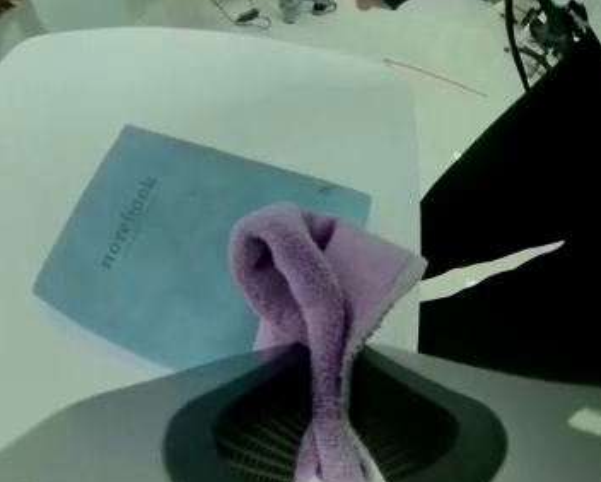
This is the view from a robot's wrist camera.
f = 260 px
Q: How far does pixel (210, 262) lie from the point of view of this shot?
A: 16.4 cm
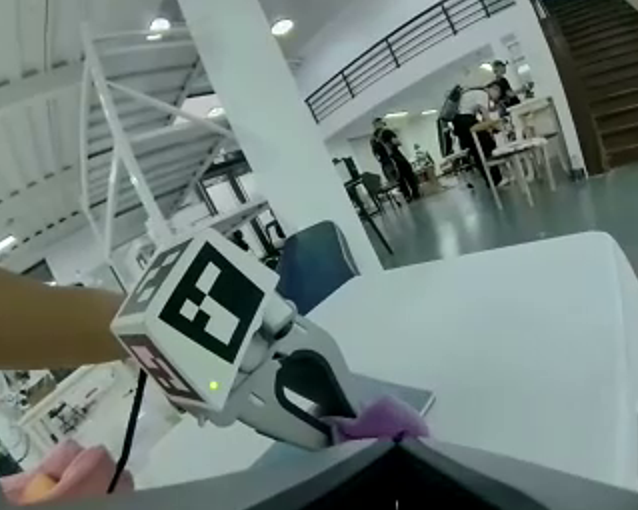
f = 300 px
Q: How far does pixel (351, 55) lie from the point of view of this shot?
A: 560.5 cm
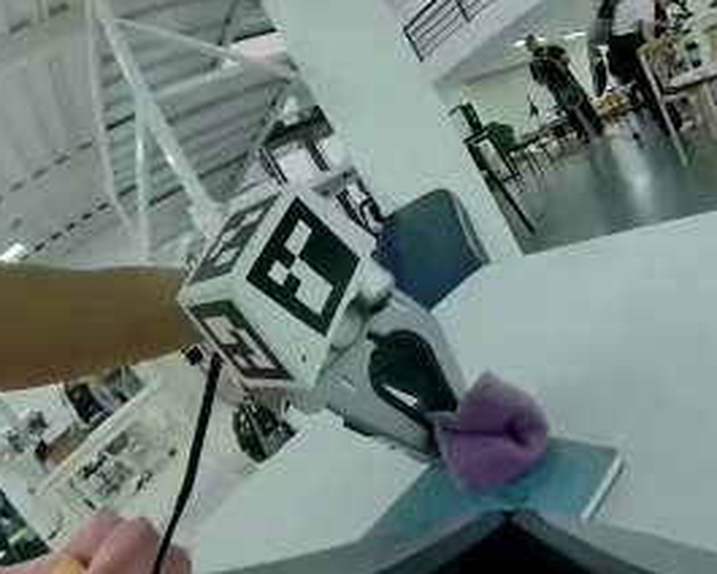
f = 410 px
Q: How far does pixel (225, 515) lie from the point of view of this shot?
A: 51.1 cm
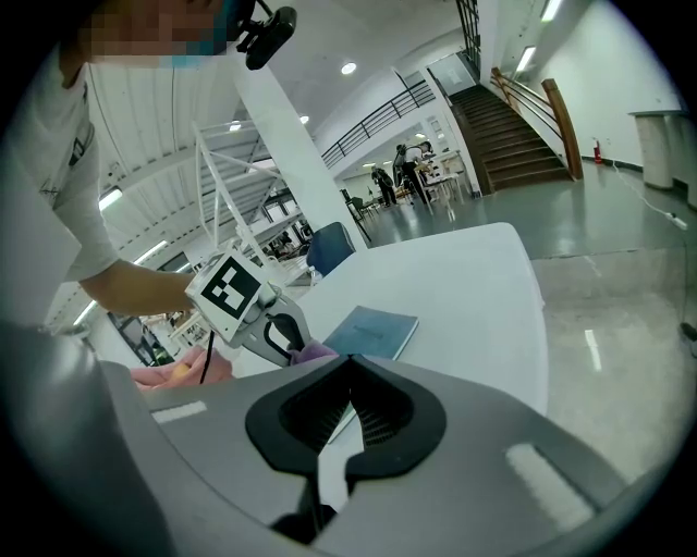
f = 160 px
Q: How far does pixel (263, 260) lie from the point of view of this shot?
A: 102.1 cm
